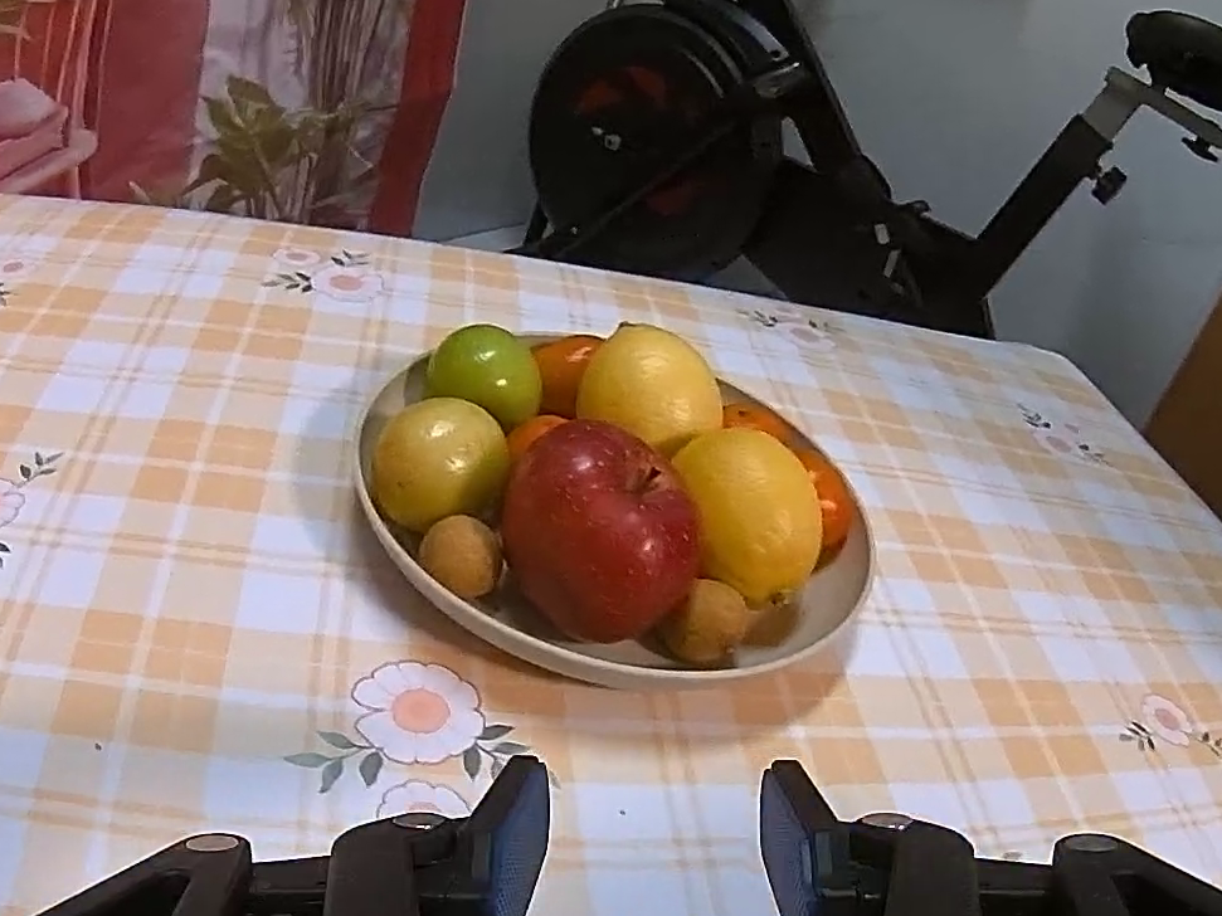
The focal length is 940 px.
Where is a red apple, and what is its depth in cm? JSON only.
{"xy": [594, 515], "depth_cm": 27.0}
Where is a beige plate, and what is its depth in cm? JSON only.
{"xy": [832, 599], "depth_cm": 33.8}
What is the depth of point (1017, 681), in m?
0.35
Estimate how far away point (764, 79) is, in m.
1.19
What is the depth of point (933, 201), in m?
1.42
